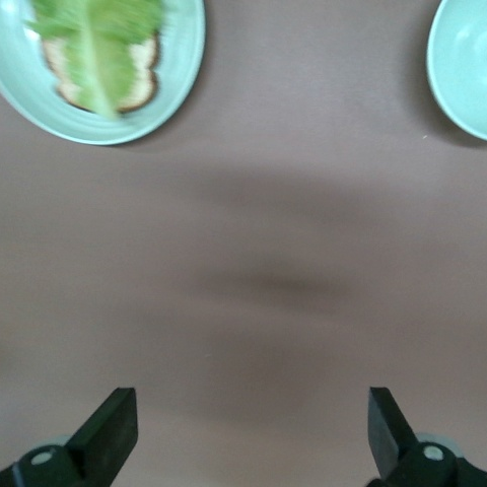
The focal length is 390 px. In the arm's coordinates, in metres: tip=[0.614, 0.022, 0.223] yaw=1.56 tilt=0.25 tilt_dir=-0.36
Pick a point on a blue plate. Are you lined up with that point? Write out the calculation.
Blue plate: at (7, 48)
Going straight down, the gripper lands at: (287, 236)
Gap right in the picture ≈ -0.245 m
Gap up in the picture ≈ 0.175 m
Picture right, in the arm's axes = (cos(yaw), sin(yaw)) = (cos(1.56), sin(1.56)) = (0.011, 1.000)
Picture up, in the arm's axes = (-sin(yaw), cos(yaw)) = (-1.000, 0.011)
Move = gap right * picture right + gap up * picture up = -0.245 * (0.011, 1.000) + 0.175 * (-1.000, 0.011) = (-0.178, -0.243) m
New position = tip + move = (0.614, 0.022) + (-0.178, -0.243) = (0.436, -0.221) m
Distance to move = sqrt((-0.178)^2 + (-0.243)^2) = 0.301 m
Lined up (within 0.02 m)? 0.301 >= 0.02, so no
